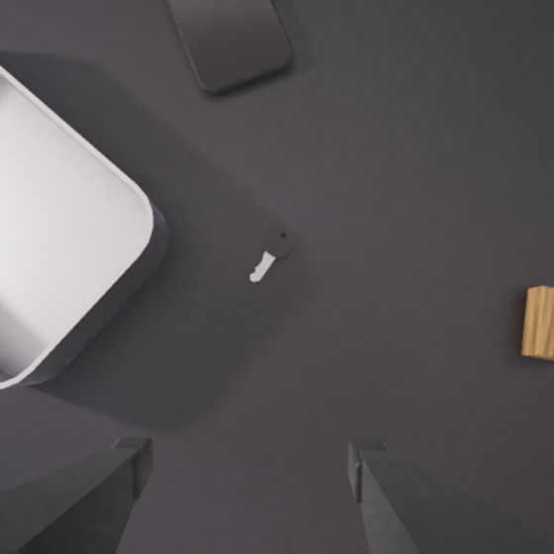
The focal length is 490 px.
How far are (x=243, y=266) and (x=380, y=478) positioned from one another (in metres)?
0.239

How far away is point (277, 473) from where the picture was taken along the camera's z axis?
0.322 m

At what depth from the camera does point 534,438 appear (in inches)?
12.79

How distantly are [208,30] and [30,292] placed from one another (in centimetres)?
22.5

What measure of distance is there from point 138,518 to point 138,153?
247 mm

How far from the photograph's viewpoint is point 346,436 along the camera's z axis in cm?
32.5

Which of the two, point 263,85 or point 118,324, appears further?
point 263,85

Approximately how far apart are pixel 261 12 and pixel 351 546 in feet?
1.226

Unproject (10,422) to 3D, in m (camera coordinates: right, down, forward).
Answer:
(-0.177, 0.097, 0.327)

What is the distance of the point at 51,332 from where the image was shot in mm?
332

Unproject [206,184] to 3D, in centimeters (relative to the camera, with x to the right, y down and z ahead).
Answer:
(-5.0, -6.6, 35.1)

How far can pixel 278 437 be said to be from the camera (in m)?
0.325

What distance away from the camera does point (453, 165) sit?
0.352 meters

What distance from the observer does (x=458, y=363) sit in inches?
13.07

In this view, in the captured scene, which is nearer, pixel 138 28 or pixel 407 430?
pixel 407 430

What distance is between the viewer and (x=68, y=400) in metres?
0.329

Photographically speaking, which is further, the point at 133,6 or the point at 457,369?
the point at 133,6
